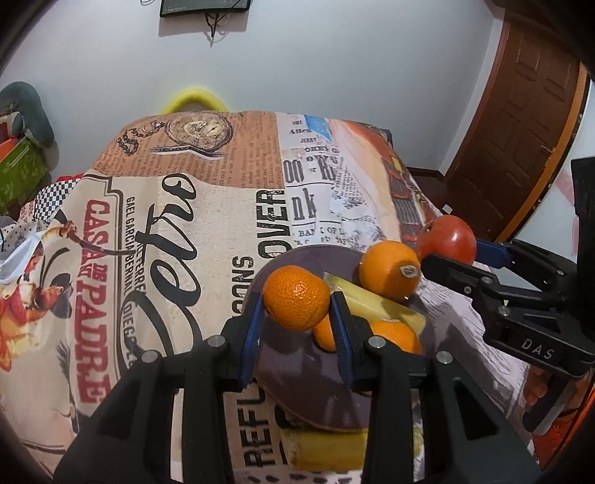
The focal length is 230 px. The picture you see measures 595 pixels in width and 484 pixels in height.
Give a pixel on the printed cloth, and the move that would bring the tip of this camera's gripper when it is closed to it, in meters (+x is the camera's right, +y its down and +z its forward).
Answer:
[179, 231], offset (-0.136, -0.045, 0.105)

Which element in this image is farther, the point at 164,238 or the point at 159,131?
the point at 159,131

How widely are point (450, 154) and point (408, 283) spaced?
2155mm

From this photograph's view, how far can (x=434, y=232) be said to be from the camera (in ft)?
0.44

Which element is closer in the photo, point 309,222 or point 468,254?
point 468,254

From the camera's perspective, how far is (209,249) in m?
0.24

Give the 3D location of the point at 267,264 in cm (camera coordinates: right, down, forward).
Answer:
(-3.0, 2.4, 22.0)

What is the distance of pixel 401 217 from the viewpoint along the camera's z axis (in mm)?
333

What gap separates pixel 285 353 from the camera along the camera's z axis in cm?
17.1

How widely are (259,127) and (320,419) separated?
466 mm

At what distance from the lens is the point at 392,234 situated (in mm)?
304

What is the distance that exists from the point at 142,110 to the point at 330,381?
4.196 ft

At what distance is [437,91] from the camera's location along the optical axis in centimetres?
118.9

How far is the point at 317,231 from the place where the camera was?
0.953ft

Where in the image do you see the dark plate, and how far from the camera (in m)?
(297, 372), 0.162 m

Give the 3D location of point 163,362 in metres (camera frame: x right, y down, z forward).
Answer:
(-0.048, 0.044, 0.063)

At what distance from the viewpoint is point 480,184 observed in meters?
1.46

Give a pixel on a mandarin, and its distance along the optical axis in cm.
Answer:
(296, 298), 10.7 cm

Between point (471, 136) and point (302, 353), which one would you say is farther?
point (471, 136)

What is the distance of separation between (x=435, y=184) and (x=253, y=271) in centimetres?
212.9
